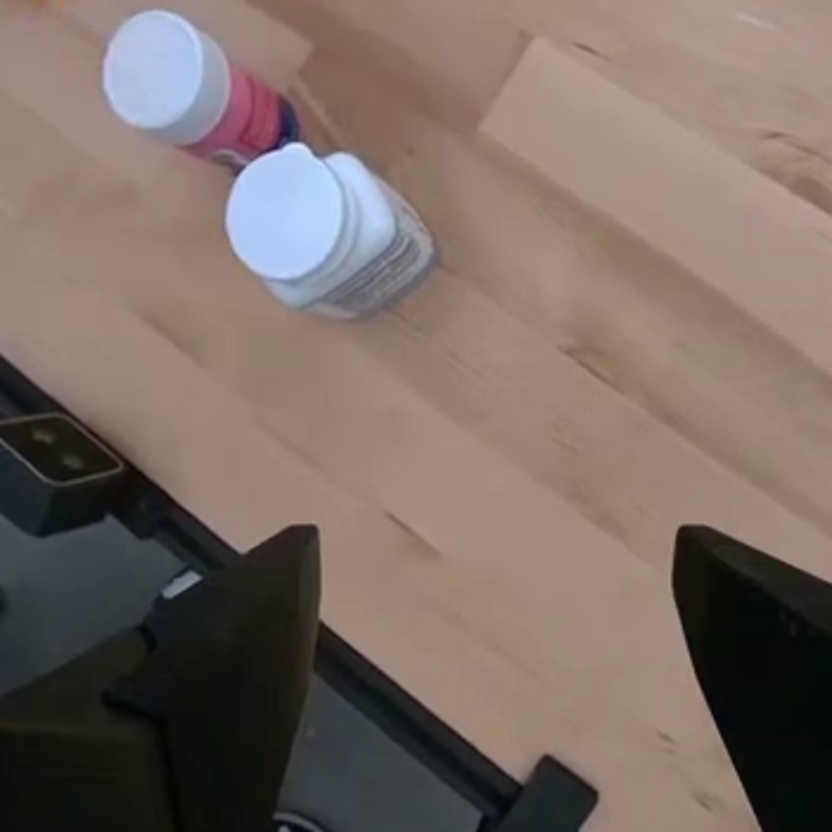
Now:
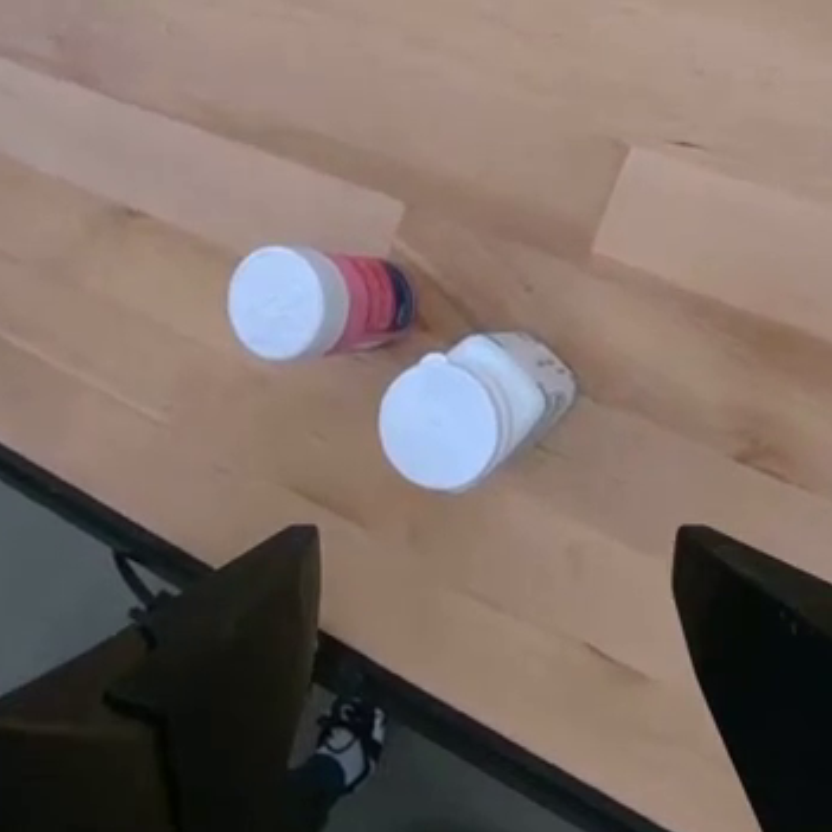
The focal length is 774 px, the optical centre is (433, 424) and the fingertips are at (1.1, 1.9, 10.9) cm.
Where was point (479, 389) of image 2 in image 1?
[333, 183]
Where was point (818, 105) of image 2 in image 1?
[708, 38]
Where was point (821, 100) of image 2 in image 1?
[711, 35]
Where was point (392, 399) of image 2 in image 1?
[246, 177]
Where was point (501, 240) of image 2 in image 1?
[396, 100]
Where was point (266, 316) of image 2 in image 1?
[141, 80]
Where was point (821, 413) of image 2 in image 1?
[647, 321]
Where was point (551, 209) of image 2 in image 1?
[449, 80]
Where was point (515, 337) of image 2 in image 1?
[386, 184]
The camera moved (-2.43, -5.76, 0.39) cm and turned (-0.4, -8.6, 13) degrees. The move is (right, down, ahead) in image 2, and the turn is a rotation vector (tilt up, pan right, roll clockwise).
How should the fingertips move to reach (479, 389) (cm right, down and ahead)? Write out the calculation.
In image 1: (333, 183)
Lens distortion: small
Without the rotation = (333, 183) rotated by (0.4, 8.6, -13) degrees = (397, 196)
Parallax in y = 196 - 389 = -193 px
Pixels from centre = 196 - 424 = -228 px
Depth = (focal length · move down - pixels from centre · move ahead) / parallax = (774 · (-5.76) - (-228) · 0.39) / (-193) = (-4458.24 - (-88.92)) / (-193) = -4369.32 / (-193) = 22.6 cm
Right of the camera = (x - centre x) · depth / focal length = (479 - 433) · 22.6 / 774 = 1.3 cm
Down from the camera = (y - centre y) · depth / focal length = (389 - 424) · 22.6 / 774 = -1.0 cm
From the fingertips = (right, down, depth) - fingertips = (1.3, -1.0, 22.6) - (1.1, 1.9, 10.9) = (0.2, -2.9, 11.7) cm
Between the fingers? no
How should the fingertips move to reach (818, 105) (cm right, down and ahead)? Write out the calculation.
In image 1: (708, 38)
Lens distortion: small
Without the rotation = (708, 38) rotated by (0.4, 8.6, -13) degrees = (744, -61)
Parallax in y = -61 - 105 = -166 px
Pixels from centre = -61 - 424 = -485 px
Depth = (focal length · move down - pixels from centre · move ahead) / parallax = (774 · (-5.76) - (-485) · 0.39) / (-166) = (-4458.24 - (-189.15)) / (-166) = -4269.09 / (-166) = 25.7 cm
Right of the camera ≈ 12.9 cm
Down from the camera ≈ -10.7 cm
From the fingertips = (right, down, depth) - fingertips = (12.9, -10.7, 25.7) - (1.1, 1.9, 10.9) = (11.8, -12.6, 14.8) cm
Between the fingers? no
